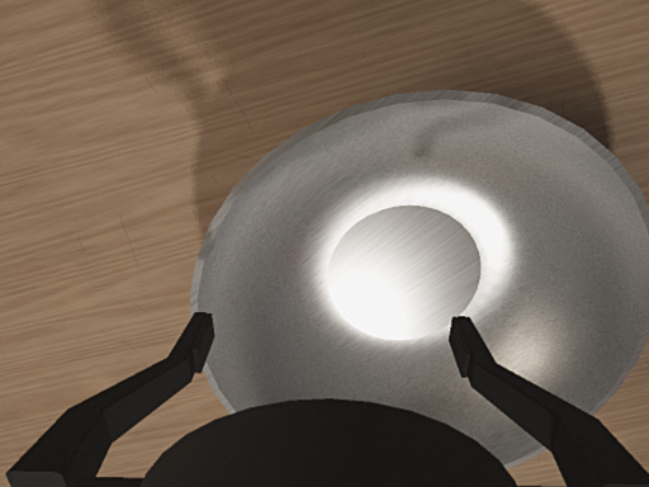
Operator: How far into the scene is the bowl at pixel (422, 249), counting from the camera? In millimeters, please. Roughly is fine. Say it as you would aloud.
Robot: Two hundred eighteen millimetres.
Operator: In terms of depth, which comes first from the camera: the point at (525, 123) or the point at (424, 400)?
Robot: The point at (525, 123).
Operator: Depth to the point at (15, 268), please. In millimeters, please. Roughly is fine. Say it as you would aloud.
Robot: Two hundred twenty-seven millimetres.
